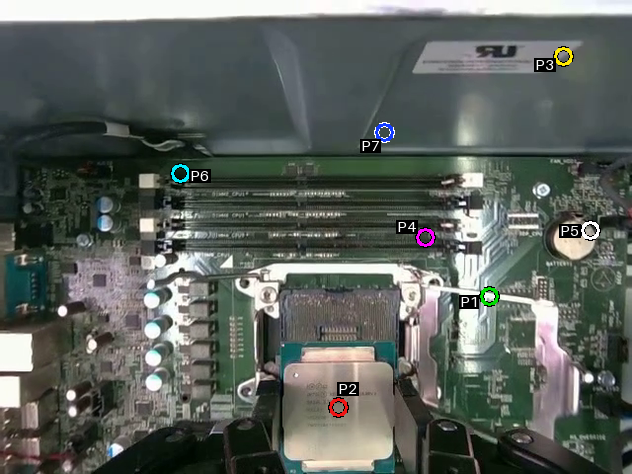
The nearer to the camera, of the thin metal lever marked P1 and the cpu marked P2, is the cpu.
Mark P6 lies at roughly nineteen centimetres from the camera.
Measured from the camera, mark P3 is eight centimetres away.
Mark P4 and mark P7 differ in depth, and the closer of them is mark P7.
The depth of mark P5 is nineteen centimetres.
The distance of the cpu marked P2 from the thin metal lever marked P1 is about nine centimetres.
